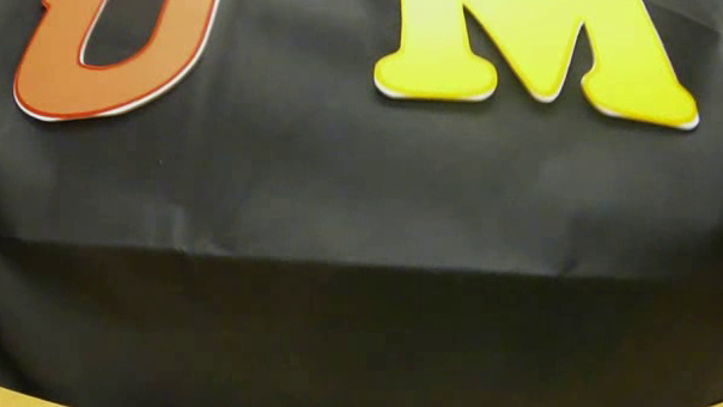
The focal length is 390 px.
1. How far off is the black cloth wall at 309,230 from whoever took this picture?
29.4 centimetres
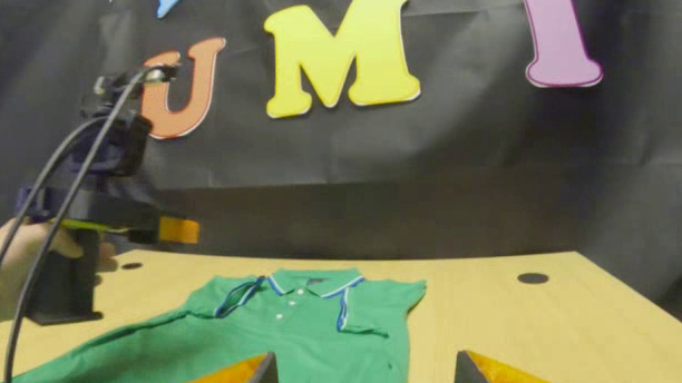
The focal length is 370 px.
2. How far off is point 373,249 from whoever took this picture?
74.8 centimetres
